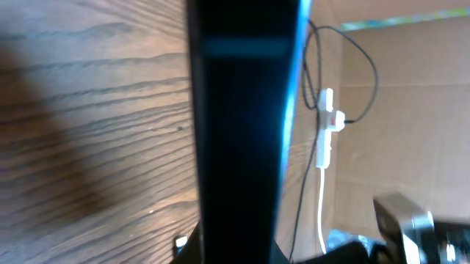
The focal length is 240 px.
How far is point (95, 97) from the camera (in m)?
0.127
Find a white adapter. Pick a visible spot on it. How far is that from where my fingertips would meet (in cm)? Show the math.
Where the fingertips would meet: at (233, 217), depth ≈ 9.5 cm
White adapter: at (332, 116), depth ≈ 58.4 cm
Ahead = object depth - fingertip depth = 58.4 - 9.5 = 48.9 cm
Right of the fingertips ≈ 23.8 cm
Down from the fingertips ≈ -7.2 cm
Distance = √(ahead² + right² + down²) = √(48.9² + 23.8² + (-7.2)²) = 54.9 cm
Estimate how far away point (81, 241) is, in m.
0.126
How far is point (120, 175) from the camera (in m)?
0.144
